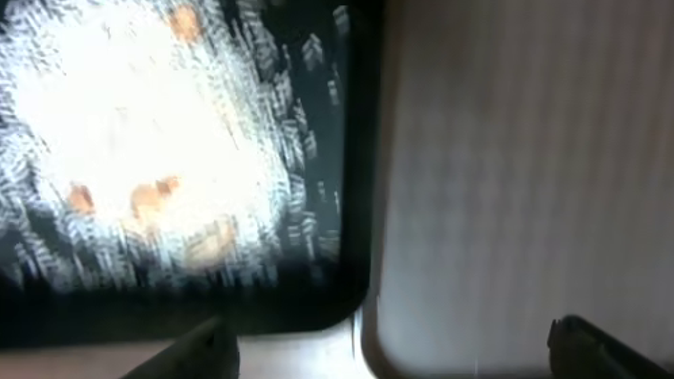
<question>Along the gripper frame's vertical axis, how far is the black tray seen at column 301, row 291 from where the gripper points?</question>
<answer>You'd move 7.6 centimetres down.</answer>
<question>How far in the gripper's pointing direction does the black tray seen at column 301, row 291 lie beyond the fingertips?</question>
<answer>10.8 centimetres ahead.</answer>
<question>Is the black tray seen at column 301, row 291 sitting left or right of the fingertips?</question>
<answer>The black tray seen at column 301, row 291? left.</answer>
